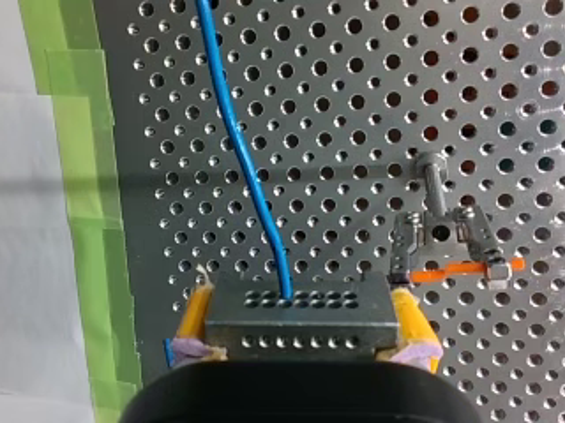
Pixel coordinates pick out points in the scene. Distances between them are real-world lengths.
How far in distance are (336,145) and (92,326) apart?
224 millimetres

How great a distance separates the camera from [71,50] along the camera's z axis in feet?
1.101

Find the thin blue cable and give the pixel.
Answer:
(246, 166)

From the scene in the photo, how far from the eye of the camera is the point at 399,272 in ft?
0.494

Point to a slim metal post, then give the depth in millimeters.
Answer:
(435, 185), 248 millimeters

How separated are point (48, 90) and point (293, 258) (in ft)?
0.623

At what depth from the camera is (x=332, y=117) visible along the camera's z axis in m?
0.309

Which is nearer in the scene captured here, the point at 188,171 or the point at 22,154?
the point at 188,171

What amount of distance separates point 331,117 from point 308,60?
0.034 meters

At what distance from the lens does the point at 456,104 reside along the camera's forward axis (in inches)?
11.48

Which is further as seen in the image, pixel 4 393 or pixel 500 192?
pixel 4 393

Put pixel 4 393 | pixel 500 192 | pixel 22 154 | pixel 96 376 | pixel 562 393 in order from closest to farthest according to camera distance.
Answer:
pixel 500 192 → pixel 562 393 → pixel 22 154 → pixel 96 376 → pixel 4 393

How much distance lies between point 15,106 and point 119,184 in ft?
0.280

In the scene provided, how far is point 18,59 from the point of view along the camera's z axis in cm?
34.7

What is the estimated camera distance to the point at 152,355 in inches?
15.15

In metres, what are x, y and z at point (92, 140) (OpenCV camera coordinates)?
(-0.122, -0.046, 0.349)

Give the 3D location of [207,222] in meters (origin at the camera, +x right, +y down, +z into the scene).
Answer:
(-0.049, 0.007, 0.346)

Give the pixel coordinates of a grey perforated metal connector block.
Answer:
[299, 307]

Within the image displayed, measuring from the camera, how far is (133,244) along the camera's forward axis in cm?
36.3

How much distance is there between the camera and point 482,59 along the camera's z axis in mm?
283
